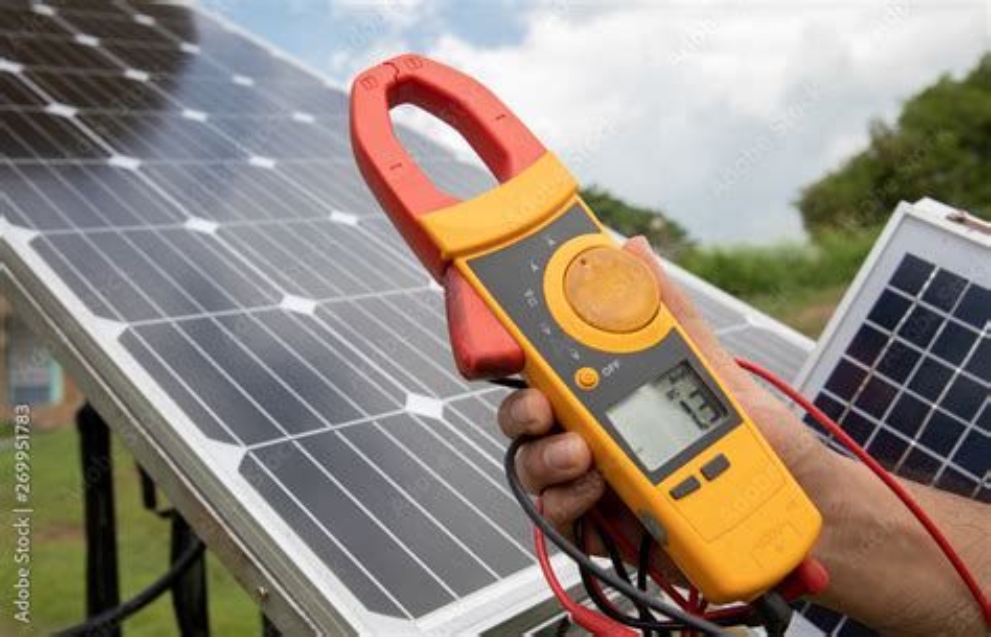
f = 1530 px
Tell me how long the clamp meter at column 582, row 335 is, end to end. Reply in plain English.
Around 24.0 cm long.
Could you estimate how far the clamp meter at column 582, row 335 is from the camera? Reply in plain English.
Roughly 56.0 cm.
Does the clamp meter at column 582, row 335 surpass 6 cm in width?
Yes
